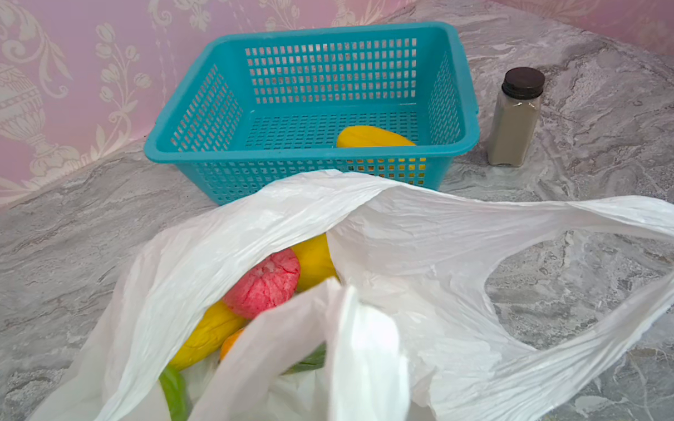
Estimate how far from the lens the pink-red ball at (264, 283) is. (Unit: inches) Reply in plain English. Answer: From the viewpoint of this photo, the pink-red ball at (264, 283) is 12.9 inches away.
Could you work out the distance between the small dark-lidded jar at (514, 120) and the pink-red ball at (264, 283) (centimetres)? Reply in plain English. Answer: Measured in 3D, the distance from the small dark-lidded jar at (514, 120) to the pink-red ball at (264, 283) is 32.4 centimetres.
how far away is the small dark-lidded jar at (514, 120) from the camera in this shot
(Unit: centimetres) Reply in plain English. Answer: Relative to the camera, the small dark-lidded jar at (514, 120) sits at a depth of 42.5 centimetres.
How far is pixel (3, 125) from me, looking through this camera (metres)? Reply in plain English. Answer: From the lens, pixel (3, 125) is about 0.527 metres away.
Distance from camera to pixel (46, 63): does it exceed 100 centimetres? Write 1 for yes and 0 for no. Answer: 0
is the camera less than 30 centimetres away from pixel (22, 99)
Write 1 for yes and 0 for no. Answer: 0
